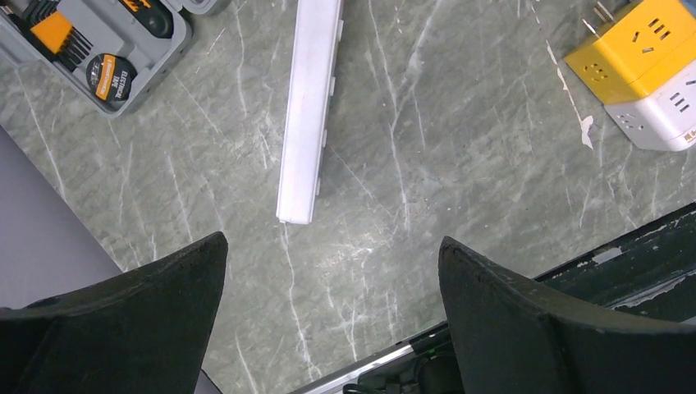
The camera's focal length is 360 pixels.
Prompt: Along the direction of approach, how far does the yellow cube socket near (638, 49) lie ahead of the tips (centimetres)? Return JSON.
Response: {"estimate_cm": 17.6}

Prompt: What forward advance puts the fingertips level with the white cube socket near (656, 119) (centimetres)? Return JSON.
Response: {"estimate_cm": 15.1}

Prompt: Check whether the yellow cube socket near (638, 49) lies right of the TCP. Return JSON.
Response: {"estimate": true}

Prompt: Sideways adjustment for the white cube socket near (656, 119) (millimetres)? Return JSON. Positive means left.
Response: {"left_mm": -255}

